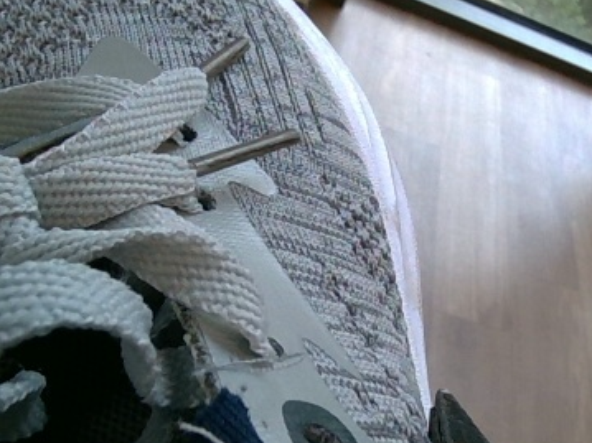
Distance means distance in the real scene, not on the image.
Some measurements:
How far apart, point to point, are the spot at pixel (x=165, y=356) and the spot at pixel (x=5, y=265)? Answer: 0.7 inches
Camera-to-spot at pixel (x=515, y=114) range? Answer: 44.3 inches
how far away is the spot at pixel (x=109, y=56) from the camera in this shot Answer: 4.7 inches
From the camera's viewpoint, is the spot at pixel (x=238, y=269) closer in than the spot at pixel (x=533, y=160)? Write 1 for yes and 0 for no. Answer: 1
Calculate the distance from the spot at pixel (x=109, y=56) to the spot at pixel (x=244, y=425). Answer: 3.0 inches
distance from camera to the spot at pixel (x=165, y=356)? Answer: 2.8 inches
Along the viewing direction, how far away is the spot at pixel (x=244, y=425)? Answer: 2.6 inches
From this vantage point, how far off is the spot at pixel (x=5, y=265)? Answer: 2.8 inches
